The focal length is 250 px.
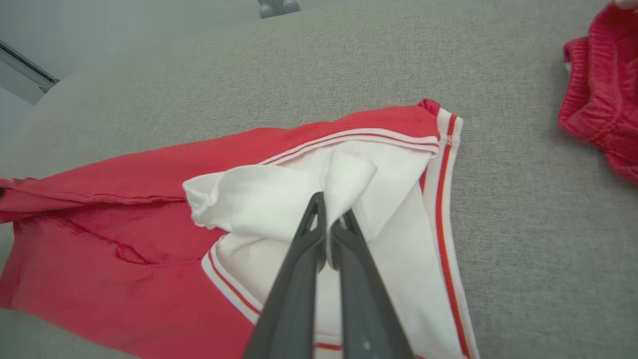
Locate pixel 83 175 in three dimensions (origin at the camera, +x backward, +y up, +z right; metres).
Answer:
(-0.212, 0.004, -0.208)

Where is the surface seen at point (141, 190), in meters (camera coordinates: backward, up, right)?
(-0.191, -0.008, -0.139)

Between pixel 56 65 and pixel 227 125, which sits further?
pixel 56 65

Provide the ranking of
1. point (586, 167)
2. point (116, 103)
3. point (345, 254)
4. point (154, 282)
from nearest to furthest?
point (345, 254) → point (586, 167) → point (154, 282) → point (116, 103)

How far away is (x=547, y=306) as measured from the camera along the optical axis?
0.371 ft

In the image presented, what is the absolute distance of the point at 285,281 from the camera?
0.064 meters

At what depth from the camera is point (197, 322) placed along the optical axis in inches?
5.70

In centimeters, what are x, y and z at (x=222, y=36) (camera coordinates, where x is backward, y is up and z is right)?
(-32.0, 18.9, -12.6)

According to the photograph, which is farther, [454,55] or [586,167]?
[454,55]

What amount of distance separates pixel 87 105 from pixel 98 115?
0.057 meters

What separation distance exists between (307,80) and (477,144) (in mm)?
148

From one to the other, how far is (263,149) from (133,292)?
13.4cm

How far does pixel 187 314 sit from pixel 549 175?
229mm

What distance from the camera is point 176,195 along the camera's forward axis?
18.3cm

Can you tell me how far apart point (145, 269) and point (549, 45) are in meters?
0.340

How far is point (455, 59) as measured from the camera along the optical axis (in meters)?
0.193

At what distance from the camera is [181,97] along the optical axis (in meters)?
0.268

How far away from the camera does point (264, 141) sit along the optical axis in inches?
6.95

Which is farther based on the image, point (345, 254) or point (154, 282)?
point (154, 282)

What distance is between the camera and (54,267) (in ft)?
0.655

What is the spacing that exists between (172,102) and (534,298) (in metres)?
0.340

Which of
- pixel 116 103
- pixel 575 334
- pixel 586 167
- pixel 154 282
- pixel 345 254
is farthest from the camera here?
pixel 116 103

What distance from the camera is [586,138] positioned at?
0.129 m
